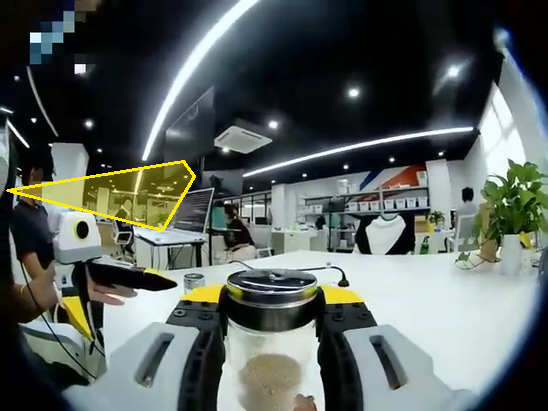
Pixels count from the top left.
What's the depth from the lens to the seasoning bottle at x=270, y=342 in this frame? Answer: 3.2 inches
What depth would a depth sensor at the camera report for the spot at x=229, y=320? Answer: 3.6 inches
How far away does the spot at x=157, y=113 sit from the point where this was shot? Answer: 96.7 inches
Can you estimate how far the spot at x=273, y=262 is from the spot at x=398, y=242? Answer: 29.7 inches
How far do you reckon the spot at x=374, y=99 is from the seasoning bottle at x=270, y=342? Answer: 130.7 inches
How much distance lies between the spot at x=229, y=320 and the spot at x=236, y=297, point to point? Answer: 0.7 inches
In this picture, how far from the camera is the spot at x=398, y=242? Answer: 34.6 inches
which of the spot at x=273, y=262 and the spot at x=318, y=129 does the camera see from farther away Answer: the spot at x=318, y=129
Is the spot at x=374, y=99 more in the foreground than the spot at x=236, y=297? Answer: no
